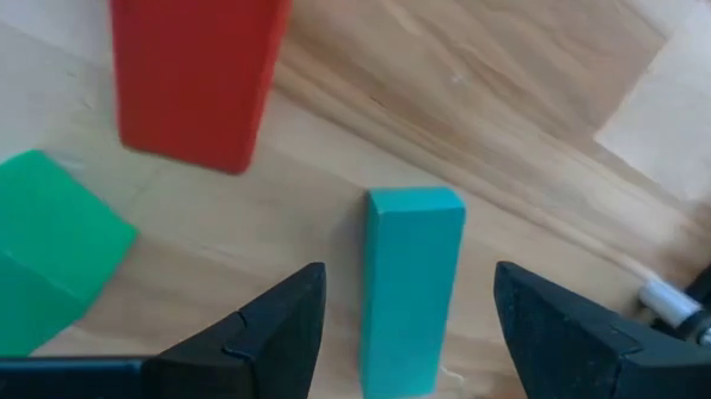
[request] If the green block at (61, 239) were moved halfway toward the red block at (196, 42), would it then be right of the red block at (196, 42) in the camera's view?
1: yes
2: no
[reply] 2: no
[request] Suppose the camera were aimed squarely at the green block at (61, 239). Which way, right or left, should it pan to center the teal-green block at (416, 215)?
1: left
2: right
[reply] 2: right
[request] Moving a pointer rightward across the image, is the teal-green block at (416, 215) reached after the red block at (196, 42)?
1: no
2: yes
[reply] 2: yes
